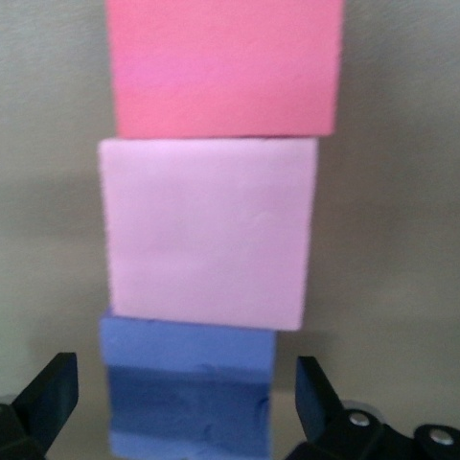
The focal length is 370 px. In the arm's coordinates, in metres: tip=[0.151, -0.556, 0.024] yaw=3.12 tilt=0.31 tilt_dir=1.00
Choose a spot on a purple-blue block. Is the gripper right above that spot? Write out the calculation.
Purple-blue block: at (189, 398)
Going straight down, the gripper lands at: (187, 374)
Offset right in the image ~ 0.008 m
Offset up in the image ~ 0.015 m, after correcting for the viewing angle (in raw pixels, the point is below the landing spot)
Image right, in the arm's axes = (cos(yaw), sin(yaw)) = (cos(3.12), sin(3.12)) = (-1.000, 0.022)
Image up, in the arm's axes = (-sin(yaw), cos(yaw)) = (-0.022, -1.000)
Move = offset right * image right + offset up * image up = 0.008 * (-1.000, 0.022) + 0.015 * (-0.022, -1.000) = (-0.008, -0.015) m
New position = tip + move = (0.151, -0.556) + (-0.008, -0.015) = (0.143, -0.571) m
Distance to move = sqrt((-0.008)**2 + (-0.015)**2) = 0.017 m
Lined up (within 0.02 m)? 0.017 < 0.02, so yes
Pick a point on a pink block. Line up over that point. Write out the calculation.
Pink block: at (208, 230)
Going straight down, the gripper lands at: (187, 374)
Offset right in the image ~ 0.015 m
Offset up in the image ~ 0.077 m
Image right, in the arm's axes = (cos(yaw), sin(yaw)) = (cos(3.12), sin(3.12)) = (-1.000, 0.022)
Image up, in the arm's axes = (-sin(yaw), cos(yaw)) = (-0.022, -1.000)
Move = offset right * image right + offset up * image up = 0.015 * (-1.000, 0.022) + 0.077 * (-0.022, -1.000) = (-0.017, -0.077) m
New position = tip + move = (0.151, -0.556) + (-0.017, -0.077) = (0.134, -0.633) m
Distance to move = sqrt((-0.017)**2 + (-0.077)**2) = 0.079 m
Lined up before the move (within 0.02 m)? 0.079 >= 0.02, so no
